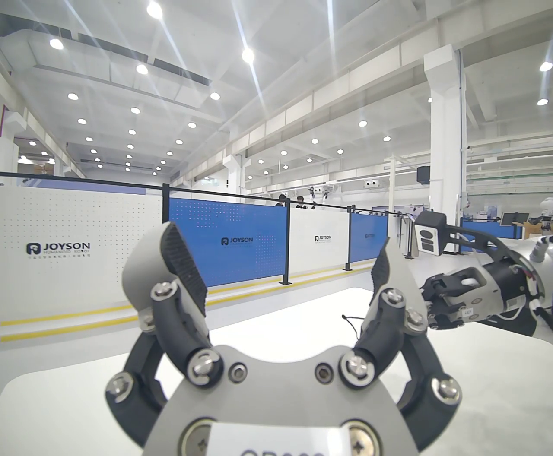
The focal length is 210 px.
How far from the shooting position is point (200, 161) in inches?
302.18

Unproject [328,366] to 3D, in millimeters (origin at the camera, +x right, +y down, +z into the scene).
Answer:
(16, 48, 70)

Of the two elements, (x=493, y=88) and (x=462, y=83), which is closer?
(x=462, y=83)

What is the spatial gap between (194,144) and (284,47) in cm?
432.0

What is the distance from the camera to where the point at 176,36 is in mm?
3857

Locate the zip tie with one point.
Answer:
[352, 324]

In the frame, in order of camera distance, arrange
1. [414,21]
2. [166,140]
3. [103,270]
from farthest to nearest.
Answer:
[166,140] > [414,21] > [103,270]

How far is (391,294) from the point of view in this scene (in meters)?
0.09

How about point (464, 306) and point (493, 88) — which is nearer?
point (464, 306)

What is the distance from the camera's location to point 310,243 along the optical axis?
3.07m

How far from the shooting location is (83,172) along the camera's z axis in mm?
6619

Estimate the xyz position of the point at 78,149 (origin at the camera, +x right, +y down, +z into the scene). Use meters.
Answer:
(-6.450, -2.508, 6.187)

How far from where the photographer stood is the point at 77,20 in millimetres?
3126

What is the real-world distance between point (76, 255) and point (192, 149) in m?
6.83

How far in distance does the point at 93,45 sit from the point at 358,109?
601.7cm

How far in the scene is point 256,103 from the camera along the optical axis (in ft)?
19.29

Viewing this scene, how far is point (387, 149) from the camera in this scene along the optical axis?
644.3 centimetres

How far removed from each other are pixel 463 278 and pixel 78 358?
6.572ft
